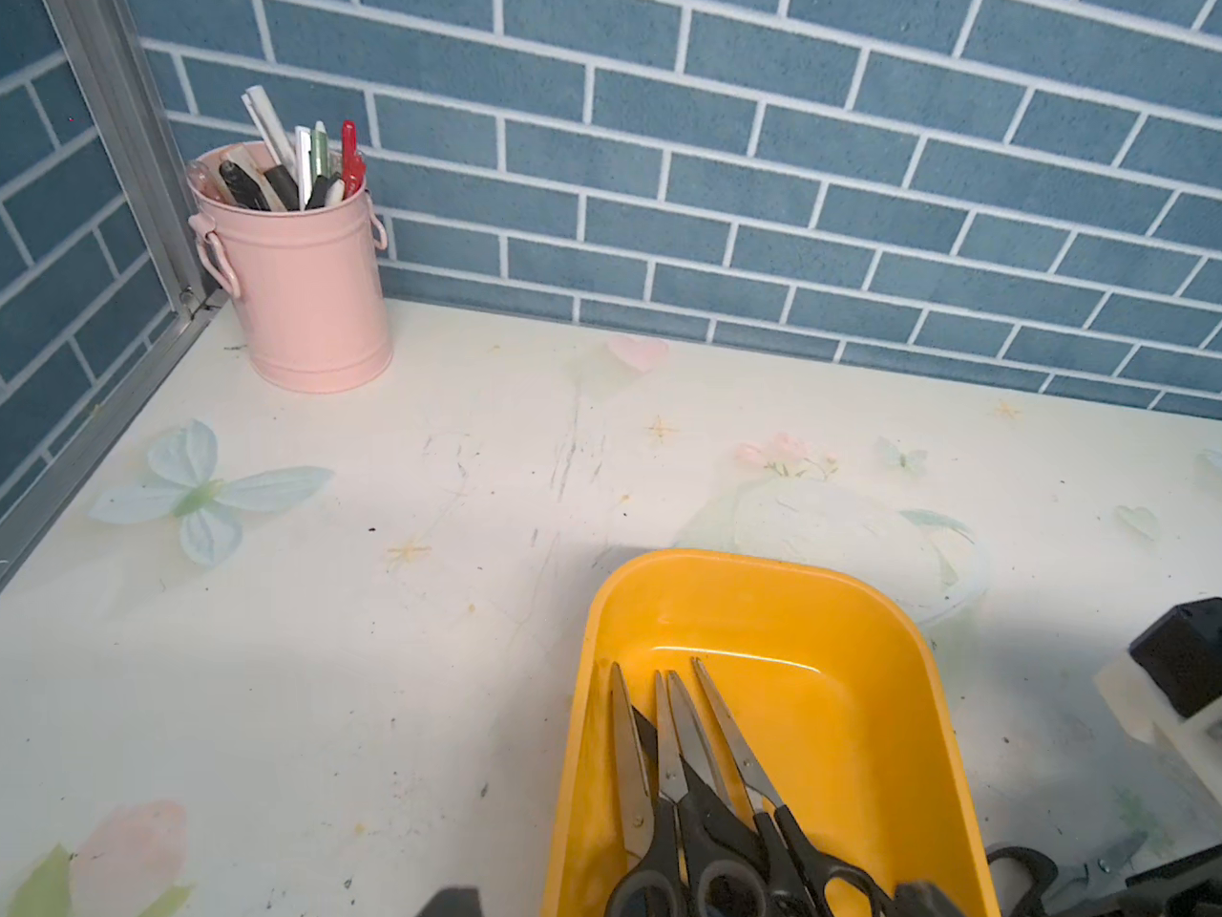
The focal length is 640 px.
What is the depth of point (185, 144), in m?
0.489
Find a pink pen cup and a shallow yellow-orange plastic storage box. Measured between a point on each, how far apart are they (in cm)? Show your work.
Pink pen cup: pixel (293, 266), depth: about 39.2 cm
Shallow yellow-orange plastic storage box: pixel (814, 652), depth: about 35.7 cm
Gap across the image: about 37.8 cm
Depth gap = 39.2 - 35.7 = 3.5 cm
Straight-line distance = sqrt(gap across the image^2 + depth gap^2) = sqrt(37.8^2 + 3.5^2) = 38.0 cm
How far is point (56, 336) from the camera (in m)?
0.431
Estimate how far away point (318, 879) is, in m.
0.262
